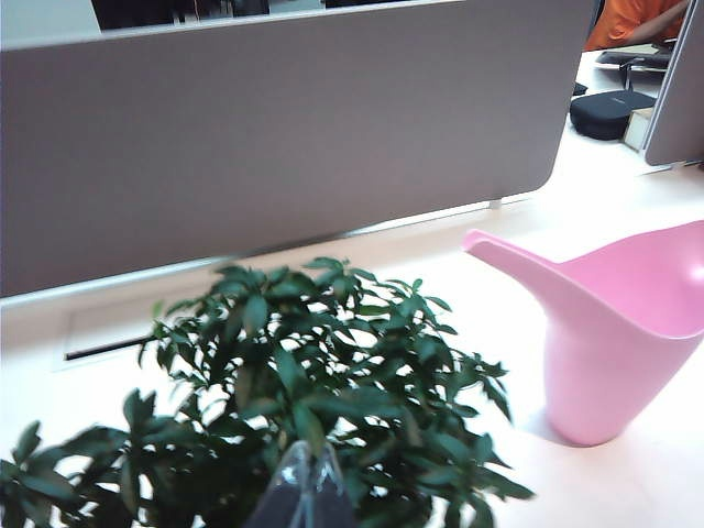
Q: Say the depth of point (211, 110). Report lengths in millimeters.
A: 662 mm
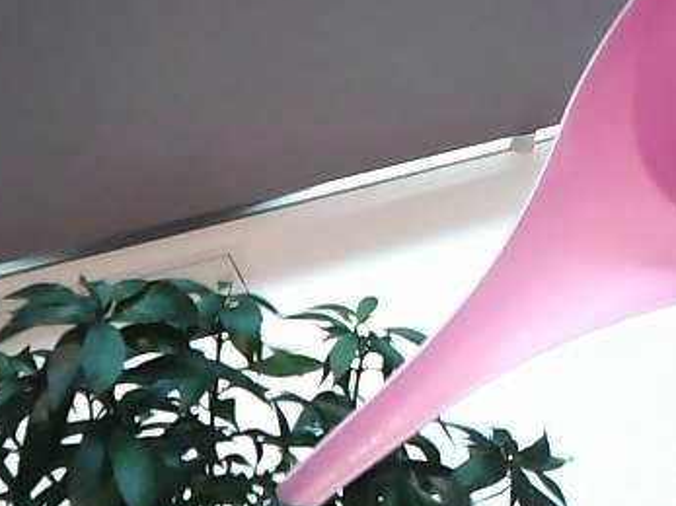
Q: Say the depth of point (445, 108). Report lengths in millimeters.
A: 840 mm
